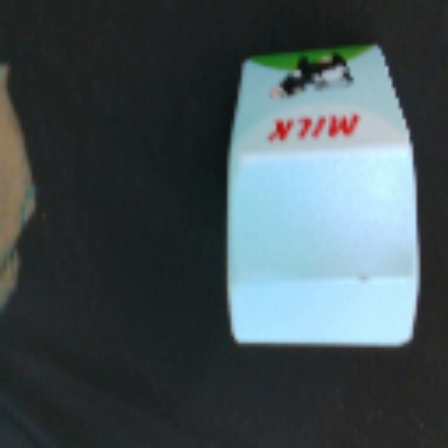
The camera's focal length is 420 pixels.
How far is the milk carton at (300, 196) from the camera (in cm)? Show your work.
Real size ≈ 5.0 cm
Opposite edges: (229, 196), (414, 196)
Size in the image = 414 - 229 = 185 px
Depth = focal length · real size / size in the image = 420 · 5.0 / 185 = 11.4 cm
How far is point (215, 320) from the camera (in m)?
0.201
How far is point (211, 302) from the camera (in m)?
0.196
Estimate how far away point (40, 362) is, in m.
0.200
